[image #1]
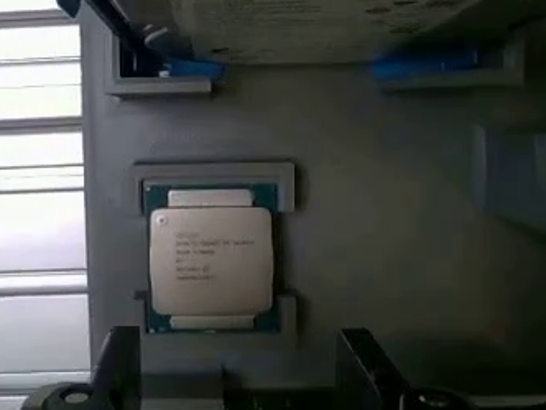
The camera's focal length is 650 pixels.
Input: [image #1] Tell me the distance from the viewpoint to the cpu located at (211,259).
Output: 22.2cm
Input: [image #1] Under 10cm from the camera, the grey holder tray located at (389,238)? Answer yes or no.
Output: No
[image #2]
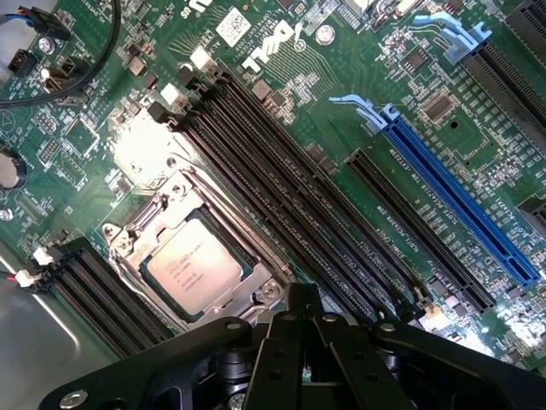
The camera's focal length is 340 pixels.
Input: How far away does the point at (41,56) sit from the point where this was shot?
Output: 17.4cm
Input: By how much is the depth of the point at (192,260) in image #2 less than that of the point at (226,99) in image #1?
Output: 5.8cm
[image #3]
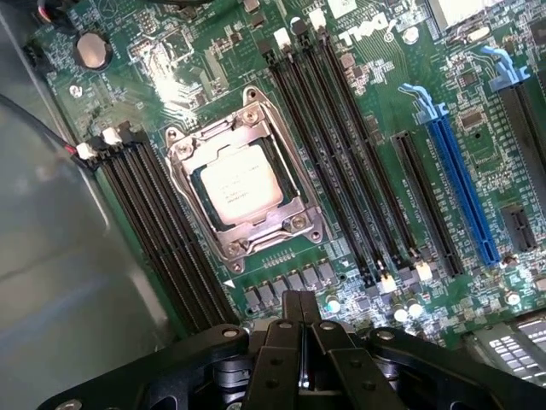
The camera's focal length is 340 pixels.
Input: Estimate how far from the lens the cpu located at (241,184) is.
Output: 20.4cm
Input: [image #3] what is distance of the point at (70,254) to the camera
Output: 18.6cm
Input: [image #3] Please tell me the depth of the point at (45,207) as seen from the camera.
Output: 18.2cm
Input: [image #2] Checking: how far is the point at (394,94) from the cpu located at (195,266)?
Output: 12.4cm
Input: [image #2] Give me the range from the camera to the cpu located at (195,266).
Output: 17.2cm
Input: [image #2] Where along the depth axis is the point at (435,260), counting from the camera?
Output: 14.4cm
